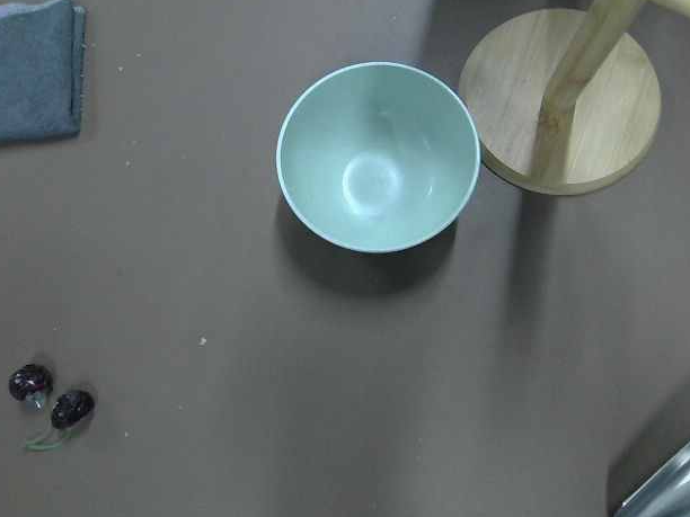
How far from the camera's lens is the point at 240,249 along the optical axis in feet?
1.295

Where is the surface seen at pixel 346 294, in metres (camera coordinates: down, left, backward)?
(0.026, -0.001, -0.381)

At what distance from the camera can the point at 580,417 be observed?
0.351m

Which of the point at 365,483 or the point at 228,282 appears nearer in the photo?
the point at 365,483

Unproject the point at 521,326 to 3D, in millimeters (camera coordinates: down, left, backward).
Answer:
(48, -124, -366)

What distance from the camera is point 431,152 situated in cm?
37.6

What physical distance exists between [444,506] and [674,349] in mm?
190

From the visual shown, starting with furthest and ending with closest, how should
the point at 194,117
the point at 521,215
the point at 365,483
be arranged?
the point at 194,117, the point at 521,215, the point at 365,483

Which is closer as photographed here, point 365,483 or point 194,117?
point 365,483

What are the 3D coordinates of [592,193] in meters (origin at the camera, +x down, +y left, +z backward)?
(-0.048, -0.182, -0.381)

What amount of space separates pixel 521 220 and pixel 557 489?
18.6 cm

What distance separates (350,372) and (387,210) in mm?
120

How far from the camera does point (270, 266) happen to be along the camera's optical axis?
39.0cm

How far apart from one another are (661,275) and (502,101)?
169 mm

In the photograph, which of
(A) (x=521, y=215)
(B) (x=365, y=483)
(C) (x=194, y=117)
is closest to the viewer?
(B) (x=365, y=483)

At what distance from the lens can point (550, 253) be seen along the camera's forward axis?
1.230 ft

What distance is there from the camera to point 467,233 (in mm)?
383

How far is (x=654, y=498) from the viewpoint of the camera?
0.322m

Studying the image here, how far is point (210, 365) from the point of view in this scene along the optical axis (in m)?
0.379

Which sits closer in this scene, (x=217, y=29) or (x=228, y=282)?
(x=228, y=282)

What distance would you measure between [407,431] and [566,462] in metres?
0.107

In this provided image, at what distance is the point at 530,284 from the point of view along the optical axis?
0.372m

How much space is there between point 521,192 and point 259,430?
10.10 inches
